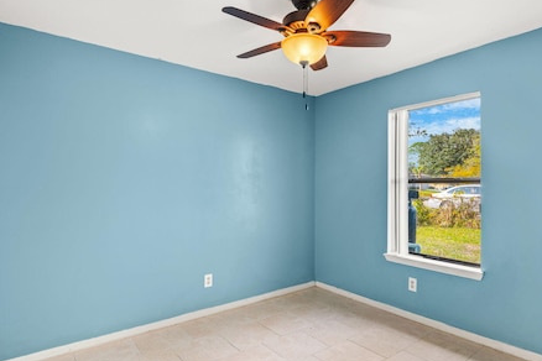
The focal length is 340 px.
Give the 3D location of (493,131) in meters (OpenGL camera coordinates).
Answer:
(1.76, 0.39, -2.57)

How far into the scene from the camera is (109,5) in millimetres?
2280

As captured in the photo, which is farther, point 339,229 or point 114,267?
point 339,229

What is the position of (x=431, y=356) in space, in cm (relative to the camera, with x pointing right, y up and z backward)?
(121, -132, -244)

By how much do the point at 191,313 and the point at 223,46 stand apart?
2.45 m

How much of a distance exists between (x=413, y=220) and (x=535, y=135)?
133cm

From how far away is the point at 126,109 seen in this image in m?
3.02

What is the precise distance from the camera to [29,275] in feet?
8.52

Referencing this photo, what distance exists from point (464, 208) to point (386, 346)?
1.36 meters

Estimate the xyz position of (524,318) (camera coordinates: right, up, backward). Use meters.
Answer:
(1.87, -1.02, -2.35)

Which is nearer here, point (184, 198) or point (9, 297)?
point (9, 297)

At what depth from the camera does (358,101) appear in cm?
372

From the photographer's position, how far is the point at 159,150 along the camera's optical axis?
125 inches

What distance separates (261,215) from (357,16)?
7.48 ft

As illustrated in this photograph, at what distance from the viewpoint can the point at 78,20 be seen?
2.48 m

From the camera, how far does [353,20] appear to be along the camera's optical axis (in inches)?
91.4

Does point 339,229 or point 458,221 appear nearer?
point 458,221

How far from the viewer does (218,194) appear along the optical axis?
3.53 meters

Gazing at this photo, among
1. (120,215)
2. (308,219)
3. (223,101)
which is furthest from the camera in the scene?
(308,219)

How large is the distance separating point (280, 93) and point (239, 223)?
1590 millimetres

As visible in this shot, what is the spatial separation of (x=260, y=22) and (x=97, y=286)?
94.1 inches

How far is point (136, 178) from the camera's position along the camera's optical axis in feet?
10.0

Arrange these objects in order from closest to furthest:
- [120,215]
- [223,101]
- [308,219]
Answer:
[120,215] → [223,101] → [308,219]
